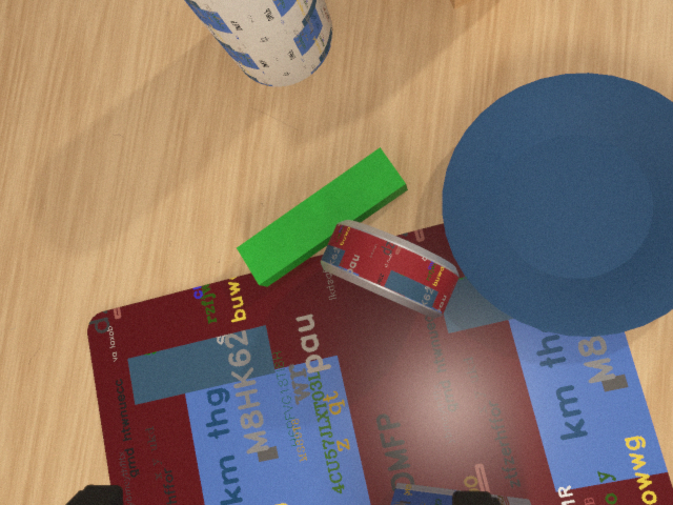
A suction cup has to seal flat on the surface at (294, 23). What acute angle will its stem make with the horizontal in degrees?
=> 0
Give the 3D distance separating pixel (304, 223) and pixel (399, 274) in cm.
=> 10.5
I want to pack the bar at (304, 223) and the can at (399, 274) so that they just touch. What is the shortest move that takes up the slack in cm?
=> 0.8
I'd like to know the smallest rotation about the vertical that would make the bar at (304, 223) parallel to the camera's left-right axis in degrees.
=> 33
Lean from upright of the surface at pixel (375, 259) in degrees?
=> 85
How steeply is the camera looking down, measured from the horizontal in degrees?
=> 77
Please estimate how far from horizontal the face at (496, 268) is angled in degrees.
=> 20
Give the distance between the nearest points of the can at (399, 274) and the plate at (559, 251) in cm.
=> 0.9
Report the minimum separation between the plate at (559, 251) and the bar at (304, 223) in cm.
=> 2.5
